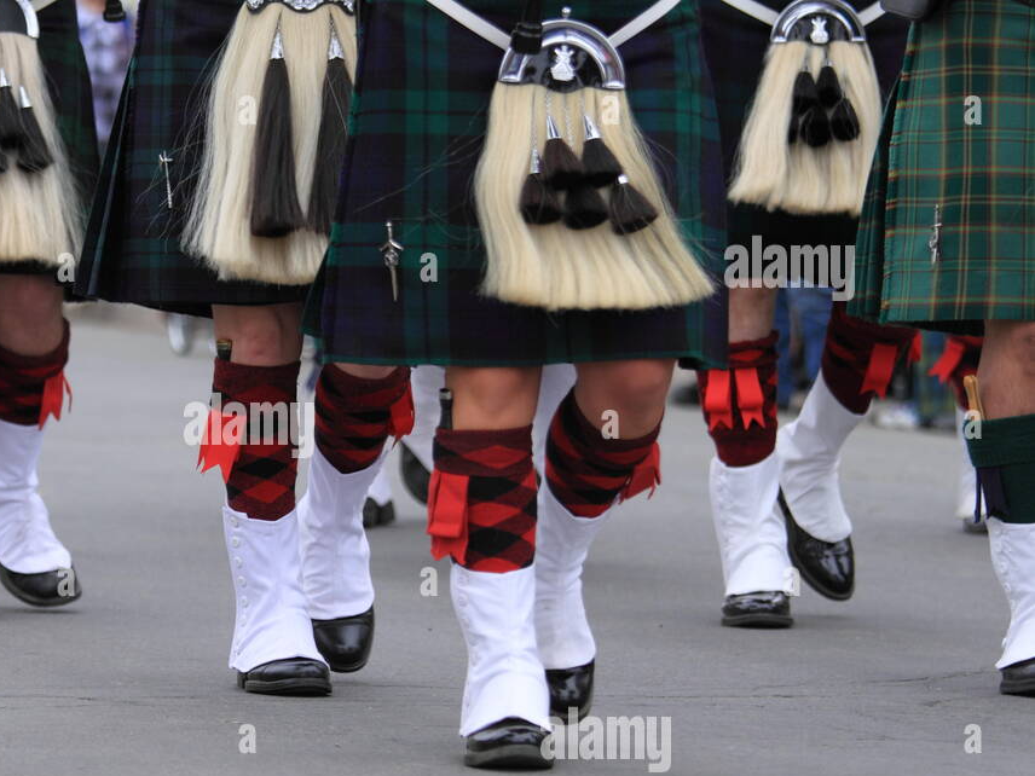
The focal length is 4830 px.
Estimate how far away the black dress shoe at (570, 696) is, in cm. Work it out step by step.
Opposite edges: (576, 666), (576, 721)
True size across the line of sight ≈ 9.7 cm
Size in pixels = 721 - 666 = 55 px
Depth = focal length · true size / size in pixels = 4830 · 9.7 / 55 = 851.8 cm
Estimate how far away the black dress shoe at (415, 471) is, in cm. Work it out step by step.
Opposite edges: (405, 445), (424, 505)
True size across the line of sight ≈ 19.5 cm
Size in pixels = √((424 - 405)² + (505 - 445)²) = 63 px
Depth = focal length · true size / size in pixels = 4830 · 19.5 / 63 = 1495.0 cm
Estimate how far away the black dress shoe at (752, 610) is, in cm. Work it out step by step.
Opposite edges: (721, 611), (791, 609)
True size across the line of sight ≈ 16.6 cm
Size in pixels = √((791 - 721)² + (611 - 609)²) = 70 px
Depth = focal length · true size / size in pixels = 4830 · 16.6 / 70 = 1145.4 cm
